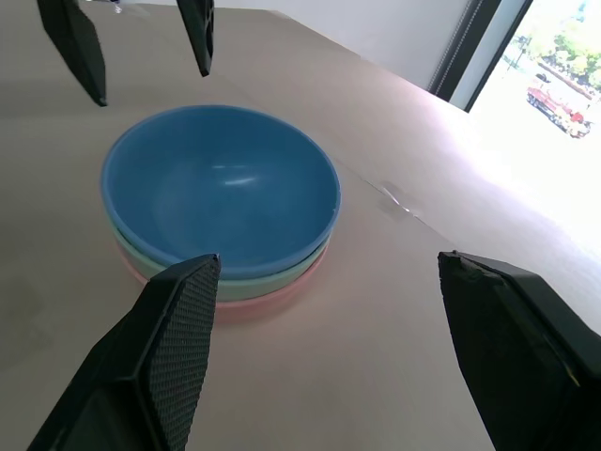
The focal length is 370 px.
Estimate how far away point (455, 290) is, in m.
0.09
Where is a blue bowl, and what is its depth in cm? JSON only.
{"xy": [222, 188], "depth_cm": 28.8}
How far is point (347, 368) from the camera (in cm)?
23.3
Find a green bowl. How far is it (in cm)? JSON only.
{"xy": [283, 278], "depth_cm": 20.6}
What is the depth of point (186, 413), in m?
0.07
